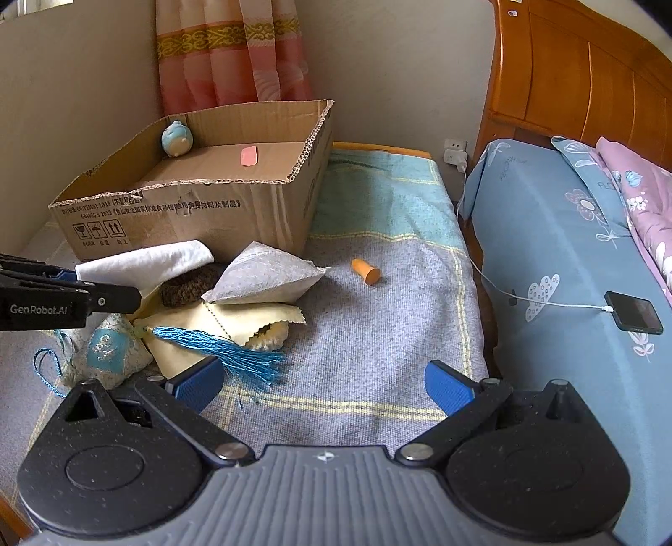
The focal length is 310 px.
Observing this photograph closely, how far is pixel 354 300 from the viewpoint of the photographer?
0.225 m

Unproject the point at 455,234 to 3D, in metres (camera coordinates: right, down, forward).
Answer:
(0.124, -0.053, 0.283)

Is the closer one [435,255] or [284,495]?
[284,495]

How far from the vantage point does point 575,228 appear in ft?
1.633

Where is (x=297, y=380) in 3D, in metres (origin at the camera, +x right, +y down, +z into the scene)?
(-0.018, 0.056, 0.186)

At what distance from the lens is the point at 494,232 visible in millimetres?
781

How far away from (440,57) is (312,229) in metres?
0.972

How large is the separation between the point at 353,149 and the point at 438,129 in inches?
31.66

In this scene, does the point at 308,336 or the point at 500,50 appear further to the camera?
the point at 500,50

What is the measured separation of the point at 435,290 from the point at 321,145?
18.0 centimetres

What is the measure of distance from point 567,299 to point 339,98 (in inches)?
37.19

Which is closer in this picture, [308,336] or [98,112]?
[308,336]

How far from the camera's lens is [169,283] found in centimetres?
22.3

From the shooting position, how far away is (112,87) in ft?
1.395

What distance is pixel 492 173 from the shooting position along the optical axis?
0.796 meters

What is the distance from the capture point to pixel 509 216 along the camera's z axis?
695mm

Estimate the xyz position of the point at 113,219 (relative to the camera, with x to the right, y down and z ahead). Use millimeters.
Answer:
(-181, -59, 216)

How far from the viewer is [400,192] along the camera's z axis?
1.065ft

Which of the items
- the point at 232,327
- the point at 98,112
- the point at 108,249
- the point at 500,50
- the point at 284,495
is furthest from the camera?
the point at 500,50

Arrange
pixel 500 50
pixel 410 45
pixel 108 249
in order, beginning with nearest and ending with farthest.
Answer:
pixel 108 249
pixel 500 50
pixel 410 45

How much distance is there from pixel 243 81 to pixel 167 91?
19.4 centimetres

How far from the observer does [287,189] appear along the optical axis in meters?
0.192

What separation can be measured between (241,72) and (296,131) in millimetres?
378
